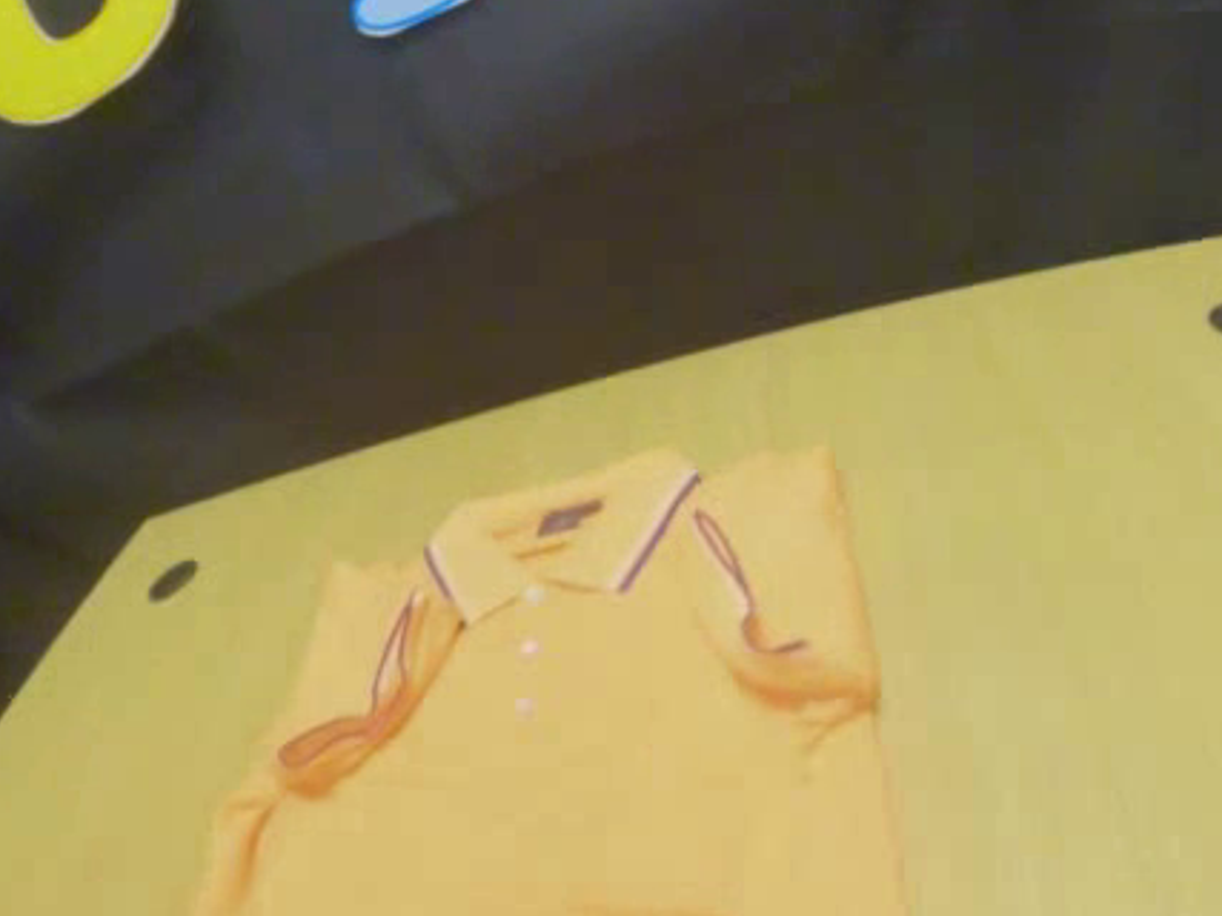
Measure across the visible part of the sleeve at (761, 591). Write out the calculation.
Real size: about 7.7 cm
Edges: (695, 605), (858, 571)
Apparent size = sqrt((858 - 695)^2 + (605 - 571)^2) = 167 px
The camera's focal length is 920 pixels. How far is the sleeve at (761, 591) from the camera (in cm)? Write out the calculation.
Depth = focal length * real size / apparent size = 920 * 7.7 / 167 = 42.4 cm
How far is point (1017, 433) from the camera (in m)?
0.455
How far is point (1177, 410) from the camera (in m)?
0.416
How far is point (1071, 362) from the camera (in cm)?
49.1
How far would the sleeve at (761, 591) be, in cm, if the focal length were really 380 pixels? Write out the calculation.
Depth = focal length * real size / apparent size = 380 * 7.7 / 167 = 17.5 cm
